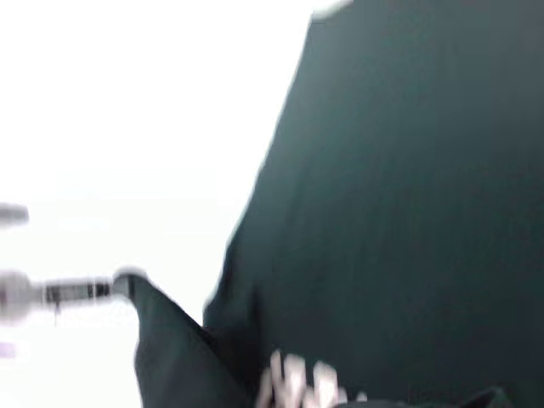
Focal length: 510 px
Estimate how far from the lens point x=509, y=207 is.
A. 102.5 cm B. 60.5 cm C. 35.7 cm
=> C
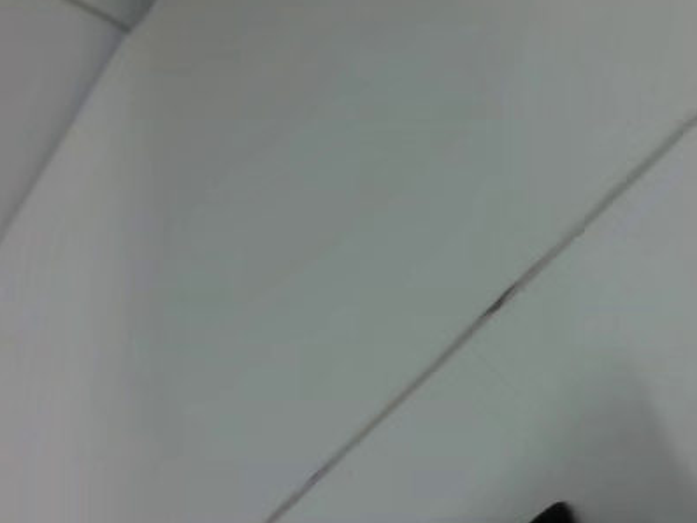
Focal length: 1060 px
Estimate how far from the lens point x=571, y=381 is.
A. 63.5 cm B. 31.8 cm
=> B
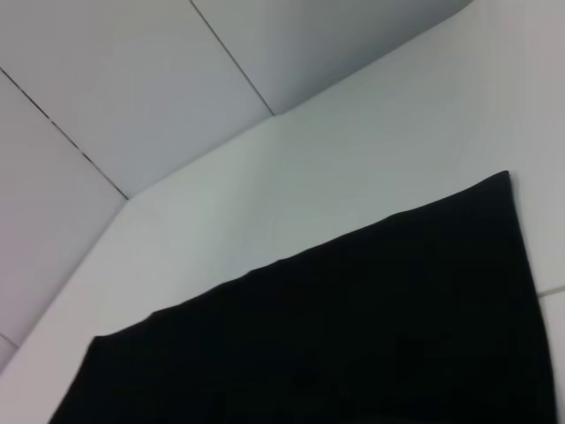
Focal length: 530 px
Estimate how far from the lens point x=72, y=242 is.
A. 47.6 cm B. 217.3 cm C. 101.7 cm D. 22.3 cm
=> C
